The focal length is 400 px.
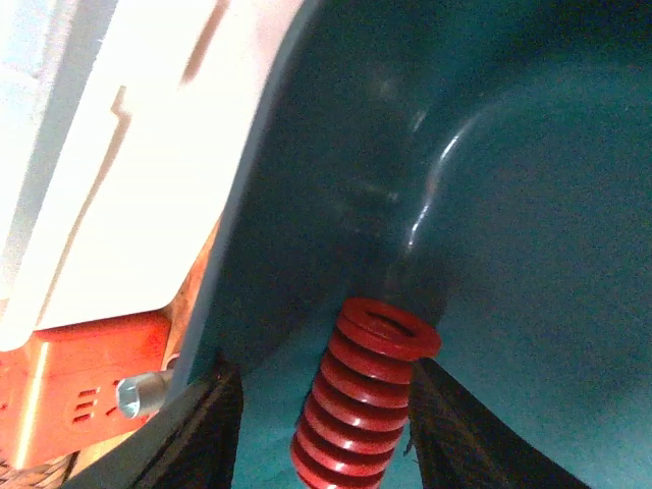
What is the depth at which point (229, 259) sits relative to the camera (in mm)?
84

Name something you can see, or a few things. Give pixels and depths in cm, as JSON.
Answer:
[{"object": "red spring", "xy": [367, 402], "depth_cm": 10.0}]

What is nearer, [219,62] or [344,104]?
[344,104]

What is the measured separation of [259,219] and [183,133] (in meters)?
0.063

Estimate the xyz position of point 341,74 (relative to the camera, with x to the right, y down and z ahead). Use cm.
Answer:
(0.4, -3.6, 8.6)

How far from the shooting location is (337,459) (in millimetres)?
103

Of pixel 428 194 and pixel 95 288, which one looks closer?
pixel 428 194

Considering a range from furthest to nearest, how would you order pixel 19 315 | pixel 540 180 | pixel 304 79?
pixel 19 315, pixel 540 180, pixel 304 79

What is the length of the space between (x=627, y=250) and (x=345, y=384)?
0.075 metres

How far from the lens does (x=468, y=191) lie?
11.5cm

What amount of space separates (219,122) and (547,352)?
124mm

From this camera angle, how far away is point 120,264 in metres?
0.152

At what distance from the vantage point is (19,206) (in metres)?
0.115

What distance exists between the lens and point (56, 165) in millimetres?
113

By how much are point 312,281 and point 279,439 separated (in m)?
0.051

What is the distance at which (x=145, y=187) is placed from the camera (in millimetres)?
136

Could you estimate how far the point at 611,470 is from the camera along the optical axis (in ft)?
0.307

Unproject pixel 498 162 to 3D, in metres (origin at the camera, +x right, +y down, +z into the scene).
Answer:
(0.049, -0.022, 0.111)
